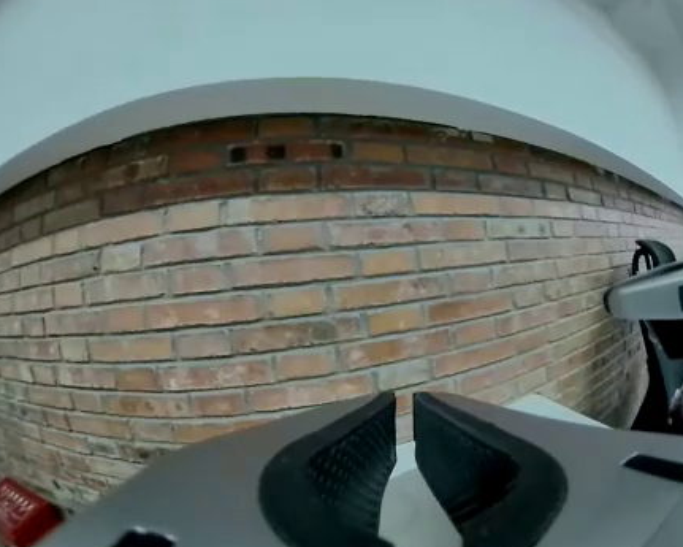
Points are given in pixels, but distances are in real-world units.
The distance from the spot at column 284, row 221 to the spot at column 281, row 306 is 154 mm.
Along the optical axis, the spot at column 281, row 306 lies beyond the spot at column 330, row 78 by 117 mm.
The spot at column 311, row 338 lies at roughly 433 mm from the camera.
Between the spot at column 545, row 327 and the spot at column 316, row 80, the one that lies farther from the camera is the spot at column 545, row 327.
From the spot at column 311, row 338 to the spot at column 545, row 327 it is 588 mm.
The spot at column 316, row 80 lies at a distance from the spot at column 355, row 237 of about 273 mm.
